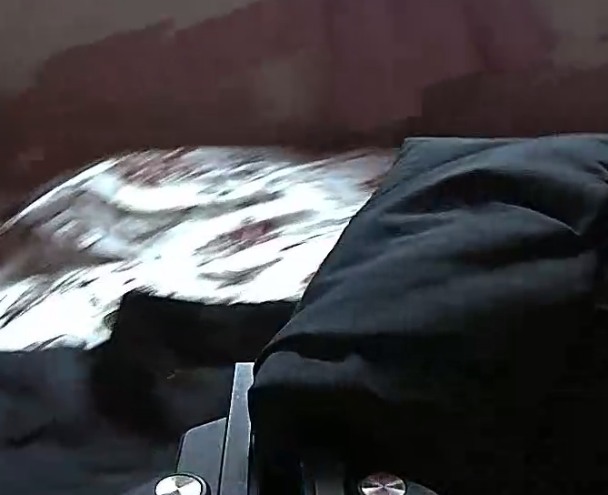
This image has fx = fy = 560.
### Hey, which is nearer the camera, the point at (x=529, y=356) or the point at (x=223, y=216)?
the point at (x=529, y=356)

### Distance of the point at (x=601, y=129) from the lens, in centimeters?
112.4 cm

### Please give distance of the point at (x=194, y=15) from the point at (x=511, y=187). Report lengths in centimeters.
127.2 cm

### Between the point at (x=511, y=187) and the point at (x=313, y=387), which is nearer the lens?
the point at (x=313, y=387)

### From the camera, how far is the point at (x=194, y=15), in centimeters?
123.1 cm

